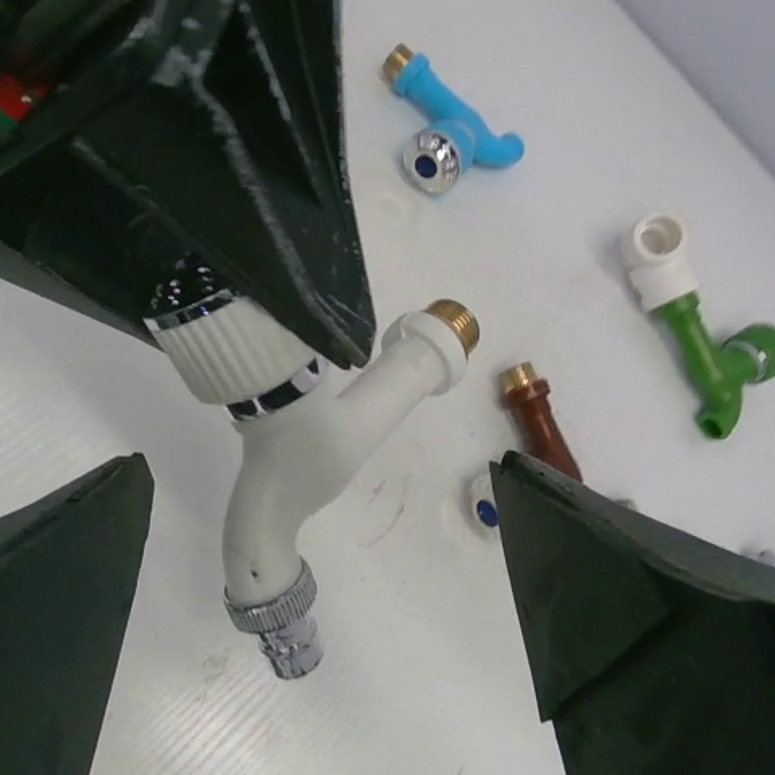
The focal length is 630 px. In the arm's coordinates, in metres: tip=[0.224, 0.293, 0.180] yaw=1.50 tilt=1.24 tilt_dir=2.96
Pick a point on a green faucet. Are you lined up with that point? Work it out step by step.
Green faucet: pixel (704, 347)
Going straight down, the gripper lands at: (312, 475)
Offset right in the image ≈ 0.309 m
Offset up in the image ≈ 0.133 m
Image right, in the arm's axes = (cos(yaw), sin(yaw)) = (cos(1.50), sin(1.50)) = (0.071, 0.997)
Image up, in the arm's axes = (-sin(yaw), cos(yaw)) = (-0.997, 0.071)
Move = offset right × image right + offset up × image up = 0.309 × (0.071, 0.997) + 0.133 × (-0.997, 0.071) = (-0.111, 0.318) m
Target = tip + move = (0.224, 0.293) + (-0.111, 0.318) = (0.113, 0.611) m
Length of the move = √((-0.111)² + 0.318²) = 0.337 m
Lined up (within 0.02 m)? 0.337 ≥ 0.02, so no
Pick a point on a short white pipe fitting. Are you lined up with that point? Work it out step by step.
Short white pipe fitting: pixel (659, 259)
Going straight down, the gripper lands at: (312, 475)
Offset right in the image ≈ 0.264 m
Offset up in the image ≈ 0.181 m
Image right, in the arm's axes = (cos(yaw), sin(yaw)) = (cos(1.50), sin(1.50)) = (0.071, 0.997)
Image up, in the arm's axes = (-sin(yaw), cos(yaw)) = (-0.997, 0.071)
Move = offset right × image right + offset up × image up = 0.264 × (0.071, 0.997) + 0.181 × (-0.997, 0.071) = (-0.162, 0.276) m
Target = tip + move = (0.224, 0.293) + (-0.162, 0.276) = (0.062, 0.569) m
Length of the move = √((-0.162)² + 0.276²) = 0.320 m
Lined up (within 0.02 m)? 0.320 ≥ 0.02, so no
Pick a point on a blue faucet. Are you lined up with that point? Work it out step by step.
Blue faucet: pixel (462, 138)
Going straight down, the gripper lands at: (312, 475)
Offset right in the image ≈ 0.129 m
Offset up in the image ≈ 0.242 m
Image right, in the arm's axes = (cos(yaw), sin(yaw)) = (cos(1.50), sin(1.50)) = (0.071, 0.997)
Image up, in the arm's axes = (-sin(yaw), cos(yaw)) = (-0.997, 0.071)
Move = offset right × image right + offset up × image up = 0.129 × (0.071, 0.997) + 0.242 × (-0.997, 0.071) = (-0.232, 0.146) m
Target = tip + move = (0.224, 0.293) + (-0.232, 0.146) = (-0.008, 0.439) m
Length of the move = √((-0.232)² + 0.146²) = 0.274 m
Lined up (within 0.02 m)? 0.274 ≥ 0.02, so no
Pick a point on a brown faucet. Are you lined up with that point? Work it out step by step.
Brown faucet: pixel (543, 427)
Going straight down, the gripper lands at: (312, 475)
Offset right in the image ≈ 0.176 m
Offset up in the image ≈ 0.068 m
Image right, in the arm's axes = (cos(yaw), sin(yaw)) = (cos(1.50), sin(1.50)) = (0.071, 0.997)
Image up, in the arm's axes = (-sin(yaw), cos(yaw)) = (-0.997, 0.071)
Move = offset right × image right + offset up × image up = 0.176 × (0.071, 0.997) + 0.068 × (-0.997, 0.071) = (-0.055, 0.180) m
Target = tip + move = (0.224, 0.293) + (-0.055, 0.180) = (0.169, 0.473) m
Length of the move = √((-0.055)² + 0.180²) = 0.188 m
Lined up (within 0.02 m)? 0.188 ≥ 0.02, so no
